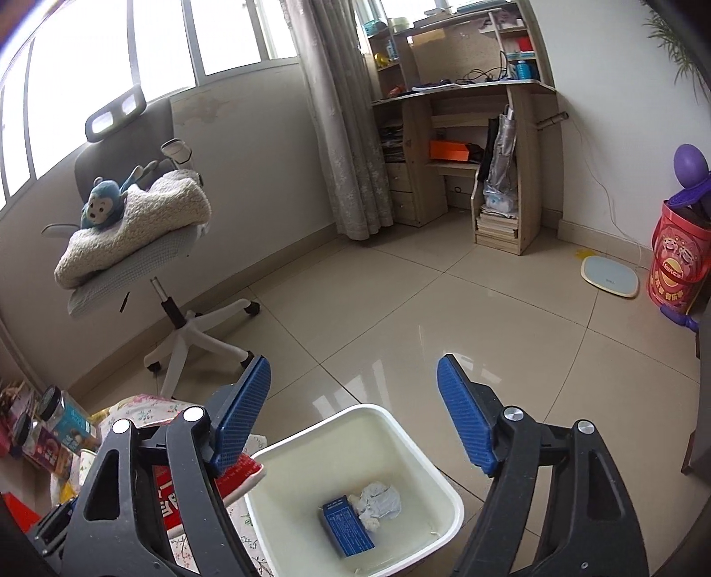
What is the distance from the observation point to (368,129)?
118.5 cm

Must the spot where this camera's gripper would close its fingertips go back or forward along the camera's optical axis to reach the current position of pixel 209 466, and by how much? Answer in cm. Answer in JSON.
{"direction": "back", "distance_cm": 7.3}

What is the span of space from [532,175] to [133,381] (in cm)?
198.4

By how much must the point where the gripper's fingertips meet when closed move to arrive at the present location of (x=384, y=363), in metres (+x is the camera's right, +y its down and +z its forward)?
(0.080, 0.172, 0.627)

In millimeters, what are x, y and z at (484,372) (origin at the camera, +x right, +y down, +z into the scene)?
(334, 214, 636)

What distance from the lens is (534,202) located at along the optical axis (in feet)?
3.213

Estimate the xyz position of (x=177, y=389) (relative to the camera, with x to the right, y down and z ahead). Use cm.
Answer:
(-66.2, 37.0, 81.0)

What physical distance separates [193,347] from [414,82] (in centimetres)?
182.5

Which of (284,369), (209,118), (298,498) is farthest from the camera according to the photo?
(209,118)

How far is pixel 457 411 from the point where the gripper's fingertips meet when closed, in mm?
55

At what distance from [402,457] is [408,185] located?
4.258ft

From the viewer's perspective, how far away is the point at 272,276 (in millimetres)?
1385

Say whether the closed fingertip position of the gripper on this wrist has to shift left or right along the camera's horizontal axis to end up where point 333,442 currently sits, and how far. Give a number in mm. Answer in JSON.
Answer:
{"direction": "left", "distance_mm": 33}

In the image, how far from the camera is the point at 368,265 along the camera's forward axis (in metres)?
1.243

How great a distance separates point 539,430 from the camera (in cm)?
6.1

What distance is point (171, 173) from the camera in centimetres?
65.4

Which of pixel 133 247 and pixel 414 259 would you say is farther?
pixel 414 259

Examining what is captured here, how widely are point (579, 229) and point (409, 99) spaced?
1048 millimetres

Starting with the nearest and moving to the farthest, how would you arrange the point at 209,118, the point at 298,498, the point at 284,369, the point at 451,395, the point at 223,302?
the point at 451,395, the point at 298,498, the point at 284,369, the point at 209,118, the point at 223,302

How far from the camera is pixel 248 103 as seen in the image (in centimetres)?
105.5

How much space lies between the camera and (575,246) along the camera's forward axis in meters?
0.954

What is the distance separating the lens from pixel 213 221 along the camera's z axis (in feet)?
3.881

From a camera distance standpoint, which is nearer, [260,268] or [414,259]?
[414,259]

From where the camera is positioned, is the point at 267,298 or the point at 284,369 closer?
the point at 284,369

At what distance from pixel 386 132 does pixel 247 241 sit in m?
0.949

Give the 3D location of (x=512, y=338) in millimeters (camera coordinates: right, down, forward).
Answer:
(452, 141, 693)

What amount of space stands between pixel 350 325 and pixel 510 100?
998mm
